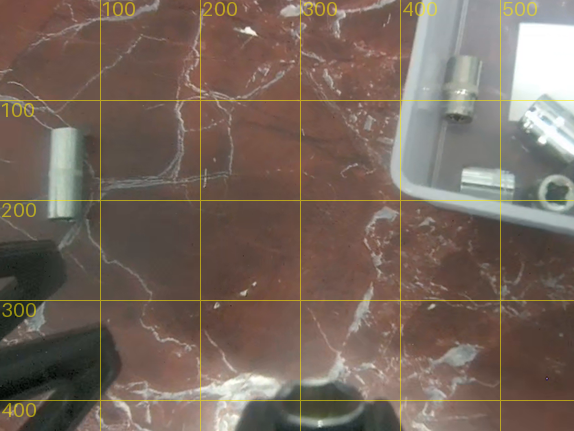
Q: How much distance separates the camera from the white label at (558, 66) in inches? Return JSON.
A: {"result_in": 8}
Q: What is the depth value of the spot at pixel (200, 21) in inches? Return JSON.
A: {"result_in": 10}
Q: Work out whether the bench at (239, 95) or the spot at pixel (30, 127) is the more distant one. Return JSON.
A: {"result": "spot at pixel (30, 127)"}
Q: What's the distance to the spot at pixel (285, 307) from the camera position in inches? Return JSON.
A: {"result_in": 9}
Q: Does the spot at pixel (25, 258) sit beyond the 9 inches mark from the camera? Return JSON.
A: {"result": false}
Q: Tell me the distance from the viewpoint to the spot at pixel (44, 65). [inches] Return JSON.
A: {"result_in": 12}
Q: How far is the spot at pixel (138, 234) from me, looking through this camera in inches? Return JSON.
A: {"result_in": 10}
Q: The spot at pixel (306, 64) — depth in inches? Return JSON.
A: {"result_in": 9}
